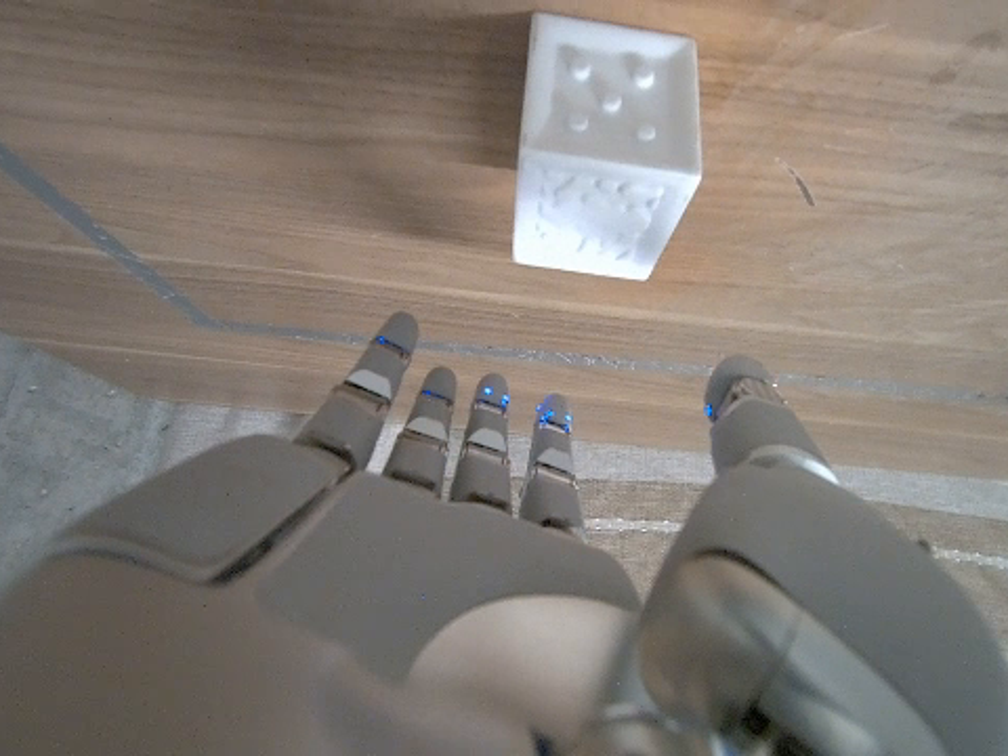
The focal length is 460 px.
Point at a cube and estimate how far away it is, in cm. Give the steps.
Position in the image: (605, 143)
Opposite edges: (520, 139), (701, 159)
Size in the image = sqrt((701 - 520)**2 + (159 - 139)**2) = 182 px
Actual size ~ 5.1 cm
Distance = focal length * actual size / size in the image = 460 * 5.1 / 182 = 12.9 cm
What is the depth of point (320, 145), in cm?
20.1
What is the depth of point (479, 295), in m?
0.30
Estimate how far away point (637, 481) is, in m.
0.58
